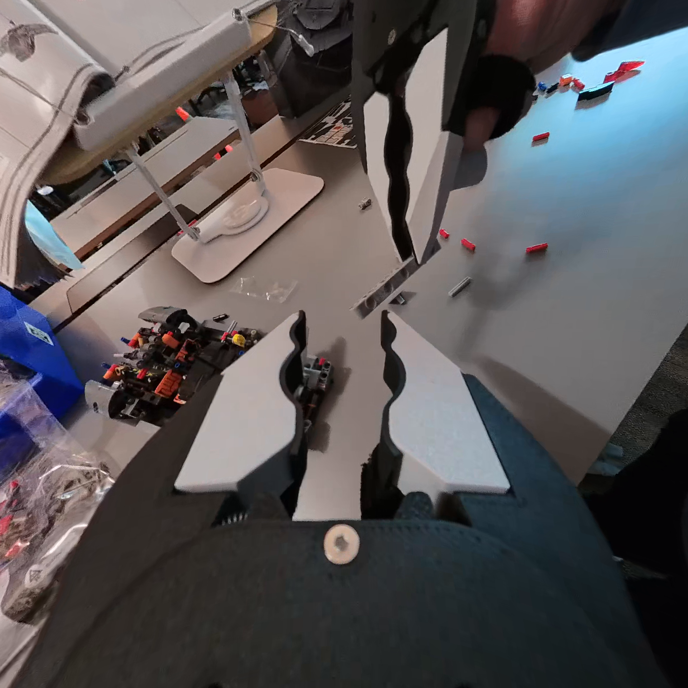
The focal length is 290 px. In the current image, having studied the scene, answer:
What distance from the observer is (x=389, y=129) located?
167 mm

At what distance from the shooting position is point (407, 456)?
2.67 inches

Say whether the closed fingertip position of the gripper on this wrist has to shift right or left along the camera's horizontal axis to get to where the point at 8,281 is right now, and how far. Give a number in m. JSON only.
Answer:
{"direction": "left", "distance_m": 0.324}

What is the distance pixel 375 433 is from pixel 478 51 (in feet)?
0.695

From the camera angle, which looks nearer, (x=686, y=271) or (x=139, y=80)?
(x=686, y=271)

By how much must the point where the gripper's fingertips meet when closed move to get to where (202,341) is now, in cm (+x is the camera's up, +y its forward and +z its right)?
(-1.3, 13.3, -14.0)

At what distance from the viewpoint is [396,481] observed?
0.244ft

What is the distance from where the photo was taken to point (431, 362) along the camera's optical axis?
0.098 m

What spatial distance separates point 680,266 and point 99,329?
61.3cm

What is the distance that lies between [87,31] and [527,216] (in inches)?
16.72

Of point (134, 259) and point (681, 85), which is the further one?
point (134, 259)

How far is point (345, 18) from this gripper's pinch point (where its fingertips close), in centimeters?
70.2

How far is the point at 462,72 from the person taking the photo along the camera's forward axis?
12.6 cm

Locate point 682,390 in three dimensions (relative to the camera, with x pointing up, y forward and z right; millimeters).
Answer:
(-148, 920, 1078)

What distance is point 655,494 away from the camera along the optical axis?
0.330 m

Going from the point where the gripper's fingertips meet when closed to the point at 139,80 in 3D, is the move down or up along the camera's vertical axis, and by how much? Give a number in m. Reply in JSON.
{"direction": "up", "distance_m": 0.219}

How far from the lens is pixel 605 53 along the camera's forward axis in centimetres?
36.3

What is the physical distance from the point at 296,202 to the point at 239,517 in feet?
1.381

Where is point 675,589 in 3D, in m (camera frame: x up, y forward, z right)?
(-0.206, 0.242, 0.279)

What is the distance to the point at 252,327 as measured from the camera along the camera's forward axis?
1.008ft

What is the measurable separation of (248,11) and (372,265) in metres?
0.303

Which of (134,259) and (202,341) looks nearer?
(202,341)

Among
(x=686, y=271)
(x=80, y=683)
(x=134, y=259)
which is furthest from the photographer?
(x=134, y=259)

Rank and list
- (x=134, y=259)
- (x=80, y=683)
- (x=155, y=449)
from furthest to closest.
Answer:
(x=134, y=259) → (x=155, y=449) → (x=80, y=683)

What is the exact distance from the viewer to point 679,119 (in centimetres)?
26.9

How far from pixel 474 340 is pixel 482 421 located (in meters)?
0.159

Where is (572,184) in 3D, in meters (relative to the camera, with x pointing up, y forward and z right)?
(0.149, 0.269, 0.214)
